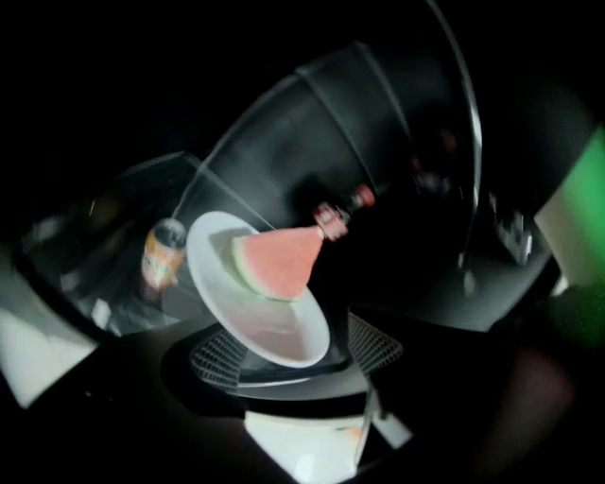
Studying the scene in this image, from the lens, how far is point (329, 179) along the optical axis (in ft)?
0.74

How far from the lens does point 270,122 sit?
16.9 centimetres

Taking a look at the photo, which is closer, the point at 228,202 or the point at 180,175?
the point at 180,175

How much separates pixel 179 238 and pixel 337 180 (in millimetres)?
273

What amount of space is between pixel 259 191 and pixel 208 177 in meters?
0.08

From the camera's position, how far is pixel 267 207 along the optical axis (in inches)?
9.09

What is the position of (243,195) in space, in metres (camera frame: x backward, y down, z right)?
(-0.213, -0.074, -0.096)

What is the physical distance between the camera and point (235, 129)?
163 mm

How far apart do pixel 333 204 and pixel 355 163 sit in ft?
0.30

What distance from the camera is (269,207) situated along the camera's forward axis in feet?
0.76

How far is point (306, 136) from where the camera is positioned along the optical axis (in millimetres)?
187

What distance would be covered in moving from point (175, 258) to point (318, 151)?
0.891ft

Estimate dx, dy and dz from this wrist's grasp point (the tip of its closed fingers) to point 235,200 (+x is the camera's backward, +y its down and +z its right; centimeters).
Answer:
(-10.4, -11.9, -11.7)

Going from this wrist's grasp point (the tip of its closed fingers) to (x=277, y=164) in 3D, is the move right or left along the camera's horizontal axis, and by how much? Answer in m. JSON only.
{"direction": "left", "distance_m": 0.048}

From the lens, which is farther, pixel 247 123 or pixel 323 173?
pixel 323 173

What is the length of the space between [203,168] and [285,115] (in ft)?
0.48

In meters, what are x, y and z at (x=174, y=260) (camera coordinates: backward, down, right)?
(-0.168, 0.029, -0.190)

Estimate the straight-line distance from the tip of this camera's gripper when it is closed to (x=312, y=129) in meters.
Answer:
0.23

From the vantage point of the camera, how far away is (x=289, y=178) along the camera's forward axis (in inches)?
8.46

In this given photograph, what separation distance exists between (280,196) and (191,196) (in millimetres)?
146

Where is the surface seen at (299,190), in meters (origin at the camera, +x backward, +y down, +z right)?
(-0.227, -0.083, -0.007)

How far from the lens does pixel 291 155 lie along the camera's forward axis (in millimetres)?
199

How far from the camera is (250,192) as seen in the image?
0.21m
